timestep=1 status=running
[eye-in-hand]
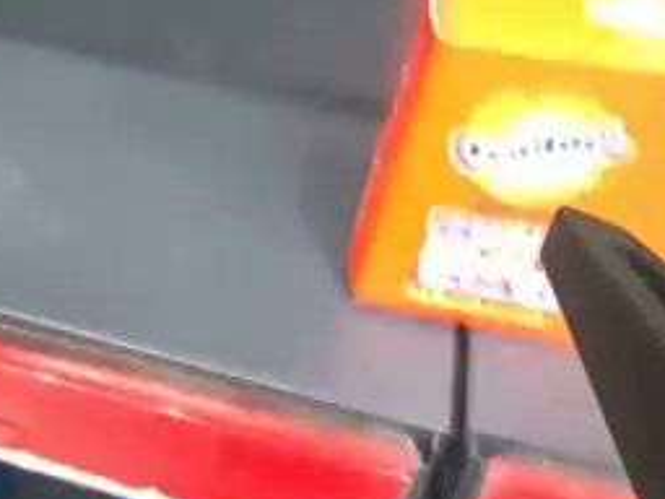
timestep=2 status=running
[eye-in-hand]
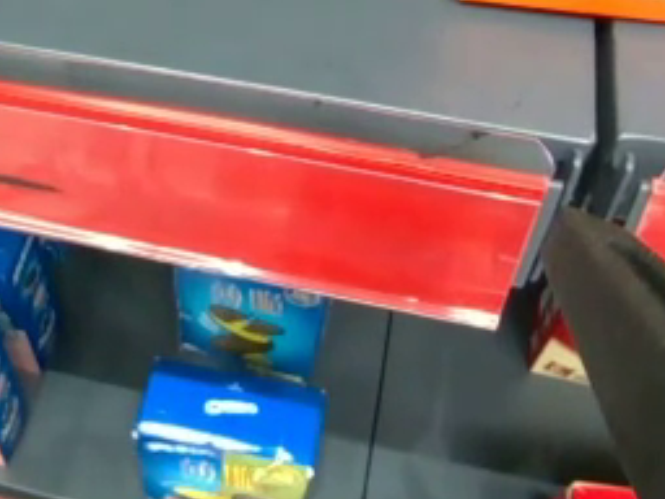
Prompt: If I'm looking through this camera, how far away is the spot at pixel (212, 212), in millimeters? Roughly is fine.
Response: About 208 mm.

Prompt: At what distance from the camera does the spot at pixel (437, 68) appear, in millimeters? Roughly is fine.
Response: About 208 mm.

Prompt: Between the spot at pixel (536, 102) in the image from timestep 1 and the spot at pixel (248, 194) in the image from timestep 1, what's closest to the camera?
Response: The spot at pixel (536, 102) in the image from timestep 1.

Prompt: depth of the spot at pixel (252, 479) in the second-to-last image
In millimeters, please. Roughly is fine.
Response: About 253 mm.

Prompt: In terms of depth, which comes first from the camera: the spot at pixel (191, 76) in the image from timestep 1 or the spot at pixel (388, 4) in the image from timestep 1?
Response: The spot at pixel (191, 76) in the image from timestep 1.

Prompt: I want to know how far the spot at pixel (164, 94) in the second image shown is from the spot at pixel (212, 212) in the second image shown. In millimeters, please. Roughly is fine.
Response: About 31 mm.

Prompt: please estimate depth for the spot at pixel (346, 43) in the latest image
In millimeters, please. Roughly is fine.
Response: About 211 mm.

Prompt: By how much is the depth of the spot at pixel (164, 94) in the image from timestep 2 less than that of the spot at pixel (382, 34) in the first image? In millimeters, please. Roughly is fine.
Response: 188 mm.

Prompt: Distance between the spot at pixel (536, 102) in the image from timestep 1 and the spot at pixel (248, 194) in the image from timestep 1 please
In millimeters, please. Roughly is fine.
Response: About 118 mm.

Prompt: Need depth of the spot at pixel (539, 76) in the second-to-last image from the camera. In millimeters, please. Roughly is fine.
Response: About 214 mm.

